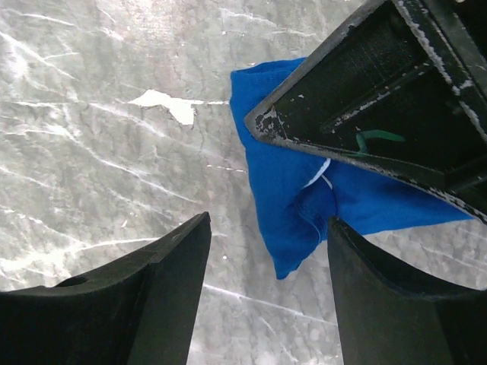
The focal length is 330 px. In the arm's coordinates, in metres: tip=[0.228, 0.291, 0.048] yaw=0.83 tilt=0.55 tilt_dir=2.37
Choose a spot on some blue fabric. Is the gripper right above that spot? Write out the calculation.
Blue fabric: at (379, 204)
Where the gripper would land: (266, 222)
Offset right in the picture: about 0.057 m
Offset up in the picture: about 0.000 m
Picture right, in the arm's axes = (cos(yaw), sin(yaw)) = (cos(0.83), sin(0.83)) = (0.675, 0.738)
Picture up, in the arm's axes = (-sin(yaw), cos(yaw)) = (-0.738, 0.675)
Move = offset right * picture right + offset up * picture up = 0.057 * (0.675, 0.738) + 0.000 * (-0.738, 0.675) = (0.038, 0.042) m
Target = tip + move = (0.228, 0.291) + (0.038, 0.042) = (0.266, 0.333) m
Distance to move = sqrt(0.038^2 + 0.042^2) = 0.057 m
Lined up (within 0.02 m)? 0.057 >= 0.02, so no
